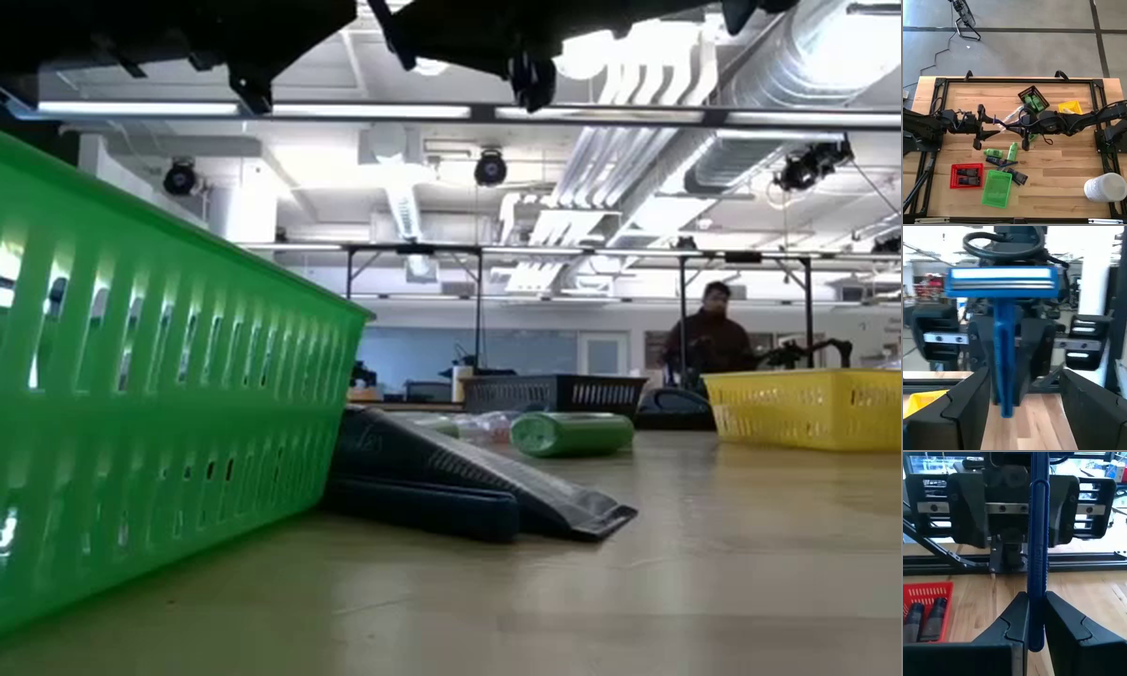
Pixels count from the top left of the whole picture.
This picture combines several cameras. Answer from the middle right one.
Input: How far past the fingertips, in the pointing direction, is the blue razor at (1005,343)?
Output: 6 mm or so.
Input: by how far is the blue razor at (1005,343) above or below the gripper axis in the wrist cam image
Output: About 19 mm up.
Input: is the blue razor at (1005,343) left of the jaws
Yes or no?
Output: yes
